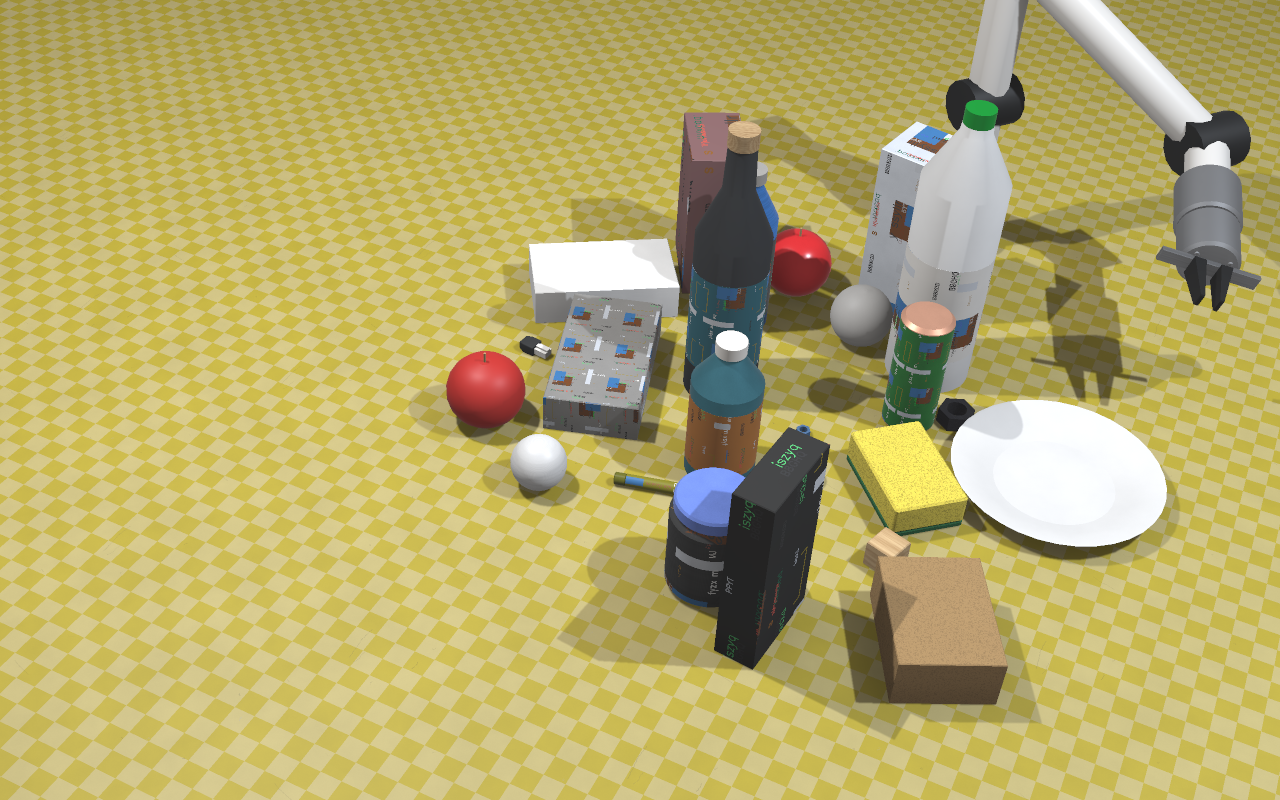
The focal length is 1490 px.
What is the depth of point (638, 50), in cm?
209.5
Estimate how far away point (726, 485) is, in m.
1.28
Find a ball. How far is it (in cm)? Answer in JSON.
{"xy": [538, 462], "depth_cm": 137.9}
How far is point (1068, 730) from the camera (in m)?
1.23
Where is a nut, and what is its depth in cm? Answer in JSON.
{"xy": [954, 413], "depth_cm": 152.4}
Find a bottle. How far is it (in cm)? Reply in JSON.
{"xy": [730, 257], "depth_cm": 140.0}
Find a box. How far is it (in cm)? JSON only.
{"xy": [769, 546], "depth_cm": 116.3}
